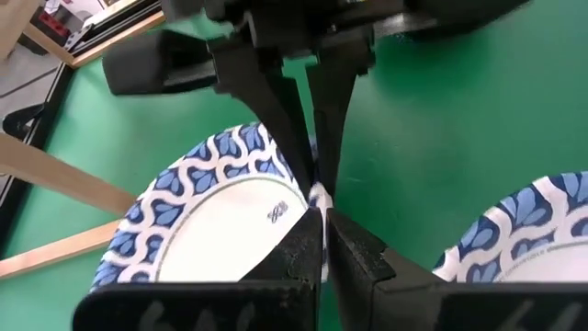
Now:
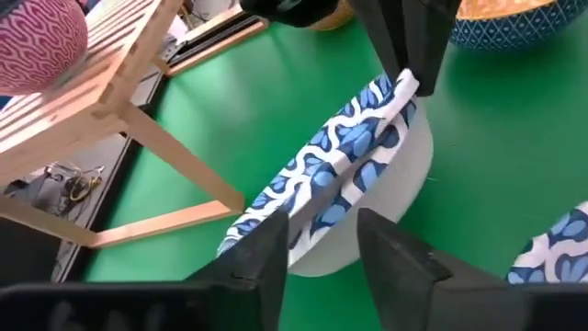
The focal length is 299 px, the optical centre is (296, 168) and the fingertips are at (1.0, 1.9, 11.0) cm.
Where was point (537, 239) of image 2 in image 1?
[448, 252]
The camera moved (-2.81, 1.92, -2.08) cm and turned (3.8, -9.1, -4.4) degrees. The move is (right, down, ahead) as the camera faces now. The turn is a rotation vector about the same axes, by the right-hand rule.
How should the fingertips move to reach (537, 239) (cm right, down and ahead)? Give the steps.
Same point in image 1: (448, 252)
Lens distortion: small
Without the rotation = (448, 252) rotated by (-3.8, 9.1, 4.4) degrees = (509, 299)
Parallax in y = 299 - 239 = 60 px
Pixels from centre = 299 - 168 = 131 px
Depth = (focal length * move down - pixels from centre * move ahead) / parallax = (299 * 1.92 - 131 * (-2.08)) / 60 = (574.08 - (-272.48)) / 60 = 846.56 / 60 = 14.1 cm
Right of the camera = (x - centre x) * depth / focal length = (537 - 296) * 14.1 / 299 = 11.4 cm
Down from the camera = (y - centre y) * depth / focal length = (239 - 168) * 14.1 / 299 = 3.3 cm
Offset = (right, down, depth) - fingertips = (11.4, 3.3, 14.1) - (1.0, 1.9, 11.0) = (10.4, 1.4, 3.1) cm
Would closing now pinch that exact spot? no
